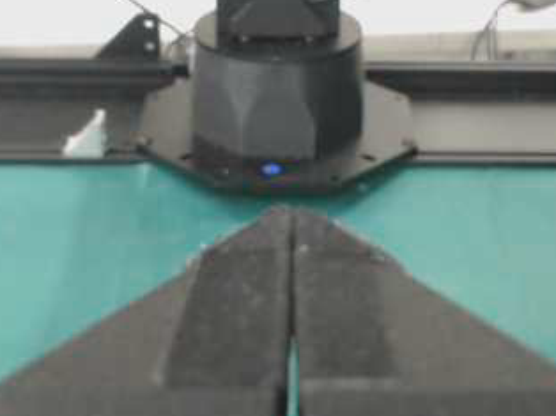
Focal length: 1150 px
larger camera distance the point at (124, 395) or the point at (372, 100) = point at (372, 100)
real distance the point at (372, 100) to the point at (209, 144) (mm) = 142
Euclidean the point at (69, 319)–the point at (332, 280) (mm) = 547
camera range to the point at (149, 386) (mm) = 96
the point at (69, 319) z-depth (mm) = 652
